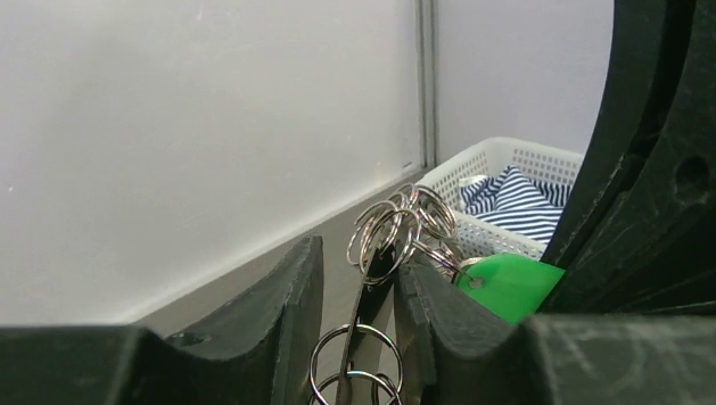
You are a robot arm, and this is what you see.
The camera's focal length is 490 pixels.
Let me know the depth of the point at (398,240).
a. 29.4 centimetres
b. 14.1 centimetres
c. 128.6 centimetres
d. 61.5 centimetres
b. 14.1 centimetres
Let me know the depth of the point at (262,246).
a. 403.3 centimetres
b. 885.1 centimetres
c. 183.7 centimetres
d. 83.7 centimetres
d. 83.7 centimetres
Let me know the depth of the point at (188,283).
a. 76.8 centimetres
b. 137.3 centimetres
a. 76.8 centimetres
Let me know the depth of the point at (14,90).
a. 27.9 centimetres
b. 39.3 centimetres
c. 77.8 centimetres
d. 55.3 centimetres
d. 55.3 centimetres
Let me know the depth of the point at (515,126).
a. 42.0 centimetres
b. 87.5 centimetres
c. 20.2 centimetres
b. 87.5 centimetres
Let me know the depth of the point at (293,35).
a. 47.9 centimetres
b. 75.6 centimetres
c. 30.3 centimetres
b. 75.6 centimetres
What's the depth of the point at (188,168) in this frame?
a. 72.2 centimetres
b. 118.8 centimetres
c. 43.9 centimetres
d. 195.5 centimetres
a. 72.2 centimetres
